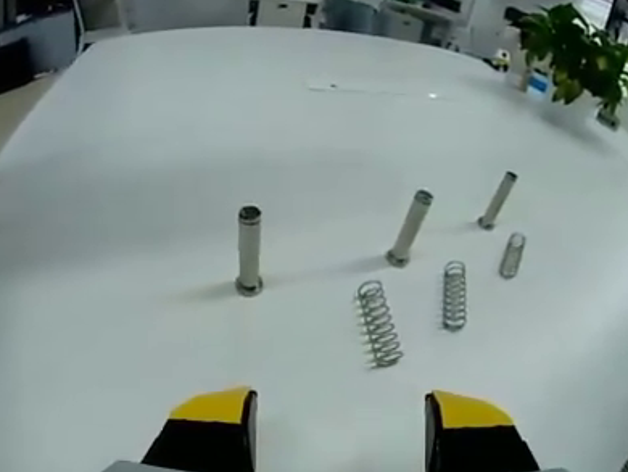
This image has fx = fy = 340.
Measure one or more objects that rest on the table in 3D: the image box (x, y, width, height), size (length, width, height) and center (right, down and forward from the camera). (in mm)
- metal pin: [235, 206, 27, 90], [15, 8, 59], [-36, 12, 185] mm

